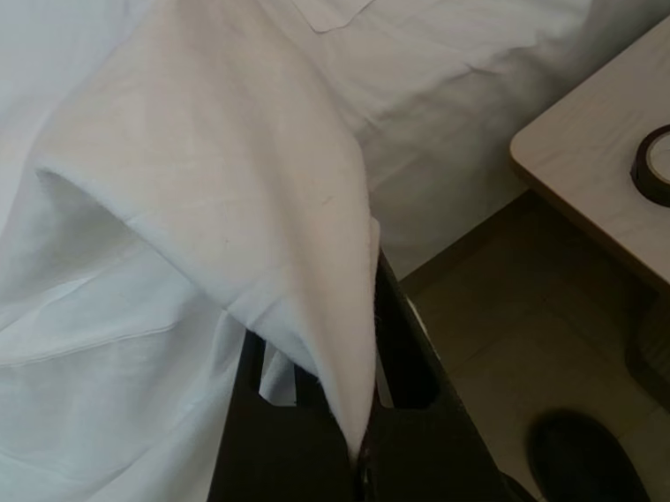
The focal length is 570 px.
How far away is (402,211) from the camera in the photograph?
1.660 feet

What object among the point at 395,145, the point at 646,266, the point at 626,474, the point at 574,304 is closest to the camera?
the point at 646,266

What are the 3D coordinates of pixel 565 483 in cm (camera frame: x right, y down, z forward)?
(30.7, 31.5, 79.9)

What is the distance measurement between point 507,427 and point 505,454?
4.0 cm

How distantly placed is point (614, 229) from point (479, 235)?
60.8 centimetres

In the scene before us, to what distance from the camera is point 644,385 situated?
85.4 centimetres

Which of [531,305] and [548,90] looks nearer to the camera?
[548,90]

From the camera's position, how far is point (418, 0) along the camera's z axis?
0.44m

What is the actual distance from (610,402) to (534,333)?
14.0 cm

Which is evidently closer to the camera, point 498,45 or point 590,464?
point 498,45

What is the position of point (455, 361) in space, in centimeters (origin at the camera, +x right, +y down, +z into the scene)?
(18.6, 17.6, 93.2)

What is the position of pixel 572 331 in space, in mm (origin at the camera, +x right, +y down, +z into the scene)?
(361, 124, 918)

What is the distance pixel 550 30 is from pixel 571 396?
0.60 m

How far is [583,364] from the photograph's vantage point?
89.6cm

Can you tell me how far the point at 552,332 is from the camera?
36.34 inches

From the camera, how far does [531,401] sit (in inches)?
34.98

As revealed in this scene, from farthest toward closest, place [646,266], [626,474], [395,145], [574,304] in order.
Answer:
[574,304] → [626,474] → [395,145] → [646,266]

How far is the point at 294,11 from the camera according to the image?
446mm

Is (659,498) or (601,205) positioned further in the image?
(659,498)

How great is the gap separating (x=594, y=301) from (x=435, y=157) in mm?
571

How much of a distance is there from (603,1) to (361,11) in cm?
18.5

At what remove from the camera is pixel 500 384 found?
90.6cm

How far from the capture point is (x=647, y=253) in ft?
1.29
